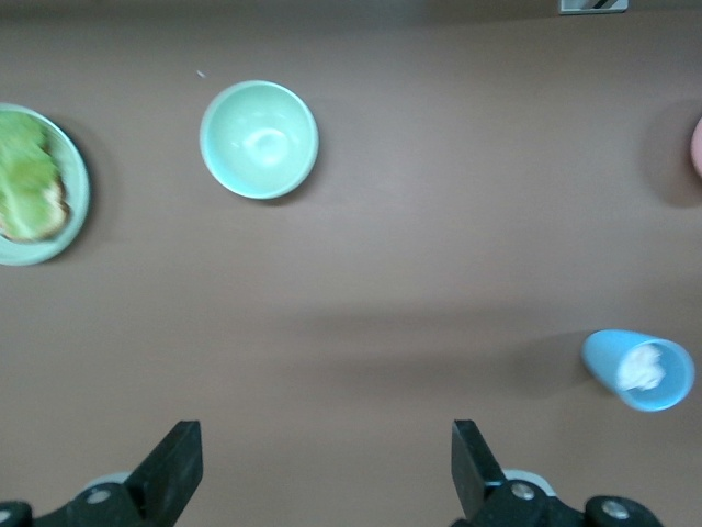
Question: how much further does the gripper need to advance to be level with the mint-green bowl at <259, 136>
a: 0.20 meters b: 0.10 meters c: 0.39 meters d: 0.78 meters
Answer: c

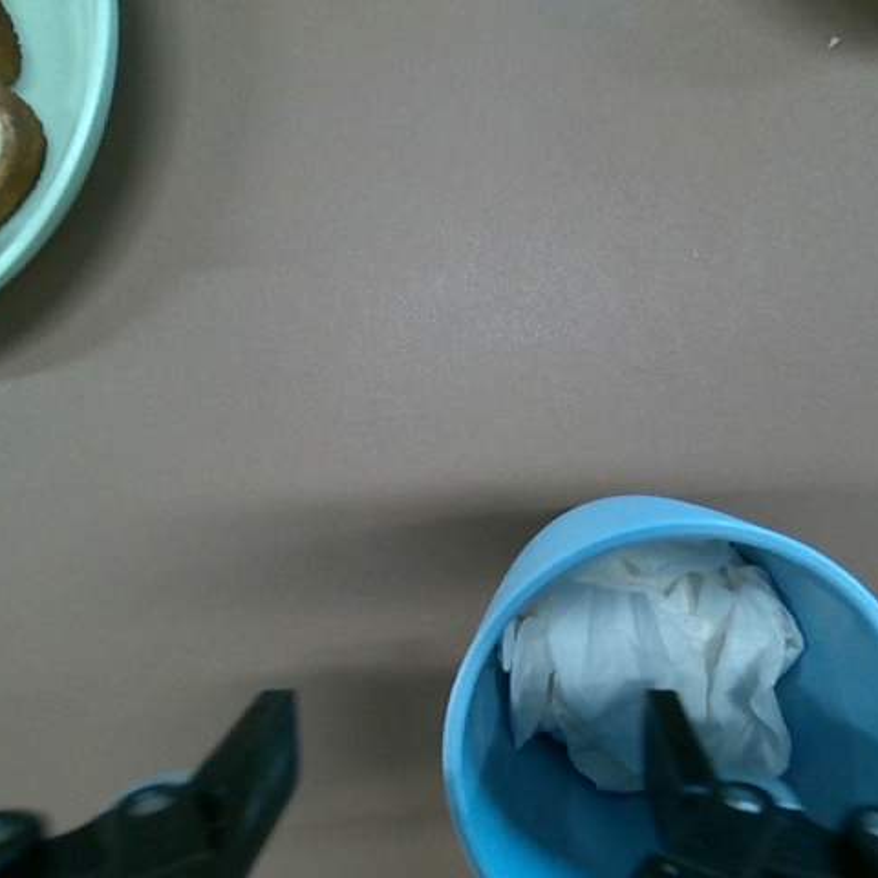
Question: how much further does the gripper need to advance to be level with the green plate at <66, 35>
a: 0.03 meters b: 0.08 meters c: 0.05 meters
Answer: c

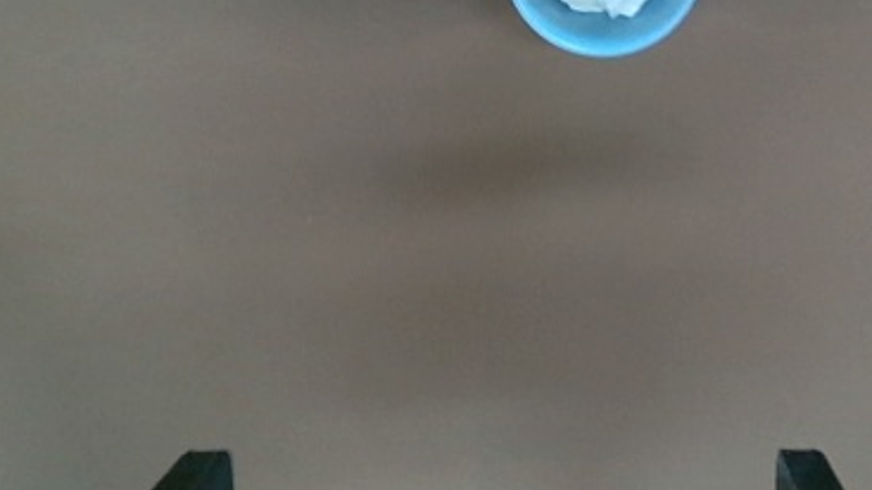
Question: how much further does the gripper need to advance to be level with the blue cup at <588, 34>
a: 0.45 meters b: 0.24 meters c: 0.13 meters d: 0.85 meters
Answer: b

